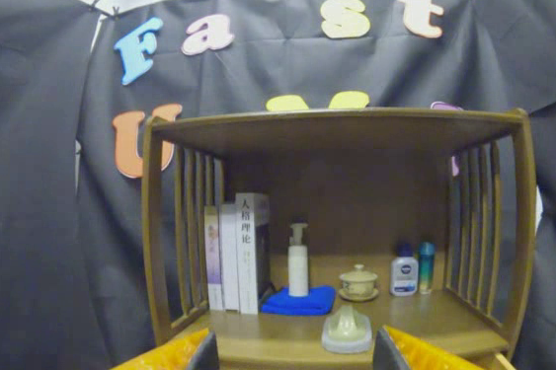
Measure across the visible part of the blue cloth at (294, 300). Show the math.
True size: about 14.0 cm
Opposite edges: (265, 300), (333, 300)
Size in pixels = 333 - 265 = 68 px
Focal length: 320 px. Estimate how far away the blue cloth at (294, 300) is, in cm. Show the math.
Depth = focal length * true size / size in pixels = 320 * 14.0 / 68 = 65.9 cm
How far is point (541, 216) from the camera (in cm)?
87.2
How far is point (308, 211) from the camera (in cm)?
73.9
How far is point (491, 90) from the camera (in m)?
0.935
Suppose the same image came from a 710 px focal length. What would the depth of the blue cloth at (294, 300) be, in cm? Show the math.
Depth = focal length * true size / size in pixels = 710 * 14.0 / 68 = 146.2 cm
